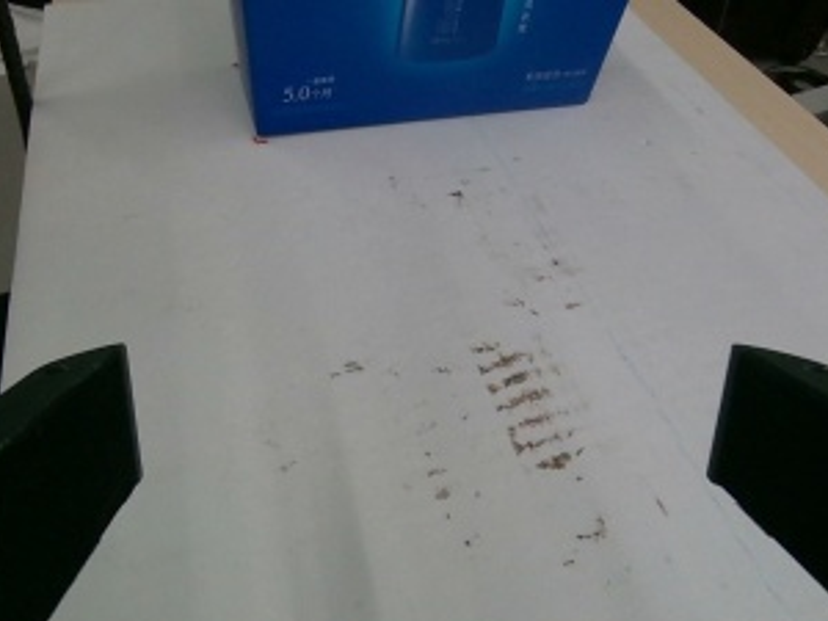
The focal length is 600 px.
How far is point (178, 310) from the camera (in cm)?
31.0
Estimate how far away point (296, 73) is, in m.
0.367
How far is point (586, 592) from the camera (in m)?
0.236
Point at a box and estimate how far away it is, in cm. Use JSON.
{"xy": [360, 62], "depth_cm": 37.1}
